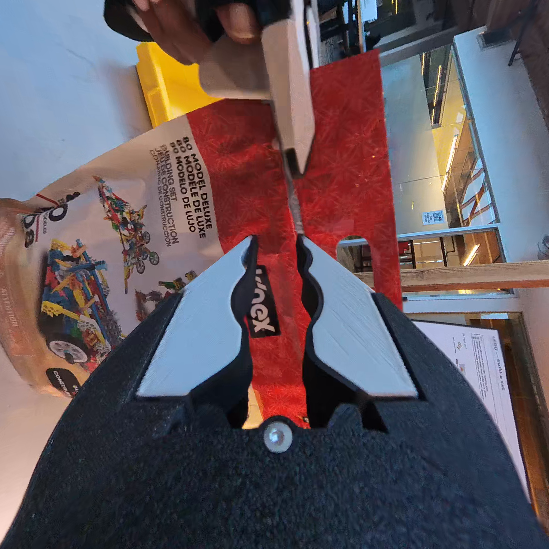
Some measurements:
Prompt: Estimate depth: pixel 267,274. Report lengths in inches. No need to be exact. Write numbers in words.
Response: Six inches.

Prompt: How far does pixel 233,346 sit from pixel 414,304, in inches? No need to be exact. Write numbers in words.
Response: One hundred fifty-six inches.

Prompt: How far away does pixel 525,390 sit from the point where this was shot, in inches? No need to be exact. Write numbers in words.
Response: One hundred twenty-four inches.

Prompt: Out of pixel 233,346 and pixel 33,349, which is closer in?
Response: Pixel 233,346.

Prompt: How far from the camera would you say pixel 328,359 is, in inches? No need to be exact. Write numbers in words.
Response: Three inches.

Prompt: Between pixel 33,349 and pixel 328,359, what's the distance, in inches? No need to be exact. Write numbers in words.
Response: Eleven inches.

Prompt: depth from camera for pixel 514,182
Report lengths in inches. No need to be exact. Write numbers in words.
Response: One hundred thirty-seven inches.

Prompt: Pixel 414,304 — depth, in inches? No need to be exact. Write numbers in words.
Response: One hundred thirty-nine inches.

